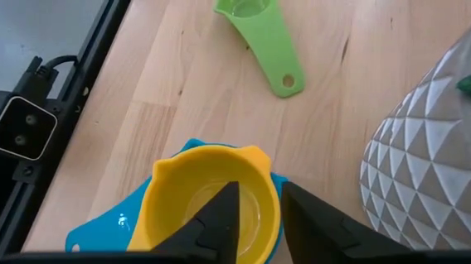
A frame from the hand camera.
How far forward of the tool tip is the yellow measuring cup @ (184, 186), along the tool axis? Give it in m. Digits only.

0.042

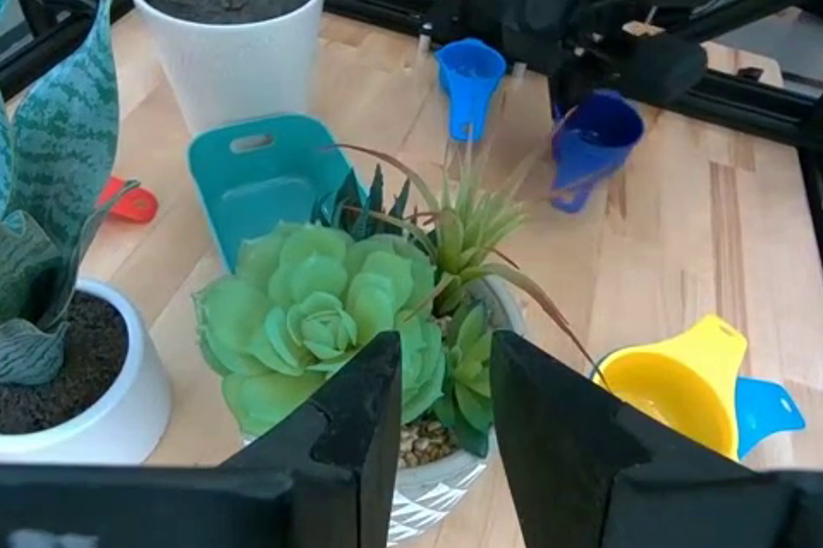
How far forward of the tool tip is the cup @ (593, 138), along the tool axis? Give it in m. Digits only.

0.382

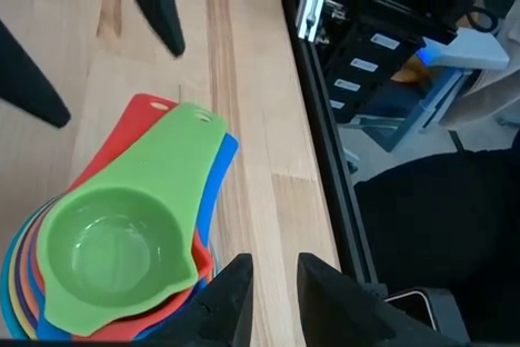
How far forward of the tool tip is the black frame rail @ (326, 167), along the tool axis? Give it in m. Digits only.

0.213

